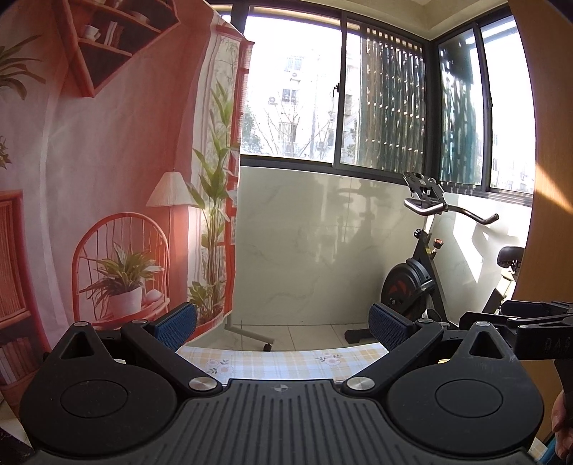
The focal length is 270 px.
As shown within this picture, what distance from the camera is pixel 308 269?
1.64m

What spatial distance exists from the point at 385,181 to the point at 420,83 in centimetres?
94.1

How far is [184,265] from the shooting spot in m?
1.03

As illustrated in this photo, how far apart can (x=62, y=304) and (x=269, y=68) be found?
1.65 m

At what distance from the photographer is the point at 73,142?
1.602ft

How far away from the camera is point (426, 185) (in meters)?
1.30

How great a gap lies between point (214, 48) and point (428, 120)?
61.72 inches

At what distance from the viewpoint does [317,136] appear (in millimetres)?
1602

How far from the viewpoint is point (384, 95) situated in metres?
1.64

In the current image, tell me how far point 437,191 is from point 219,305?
1.32m

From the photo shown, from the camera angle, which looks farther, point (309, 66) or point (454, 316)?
point (309, 66)

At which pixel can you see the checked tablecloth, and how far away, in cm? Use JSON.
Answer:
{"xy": [283, 360], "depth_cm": 62.6}

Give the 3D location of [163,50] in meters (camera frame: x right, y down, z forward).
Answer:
(-0.395, -0.643, 0.660)

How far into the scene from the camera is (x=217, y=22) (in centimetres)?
85.0

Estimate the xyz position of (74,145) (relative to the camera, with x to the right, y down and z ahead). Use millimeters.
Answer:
(-524, -246, 495)

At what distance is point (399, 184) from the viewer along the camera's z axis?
1.62 metres

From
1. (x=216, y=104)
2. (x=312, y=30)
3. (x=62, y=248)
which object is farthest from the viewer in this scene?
(x=312, y=30)

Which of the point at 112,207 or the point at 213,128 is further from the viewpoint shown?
the point at 213,128

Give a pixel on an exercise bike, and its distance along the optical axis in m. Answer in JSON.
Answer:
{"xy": [422, 272], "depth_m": 1.260}

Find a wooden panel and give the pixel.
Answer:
(551,179)
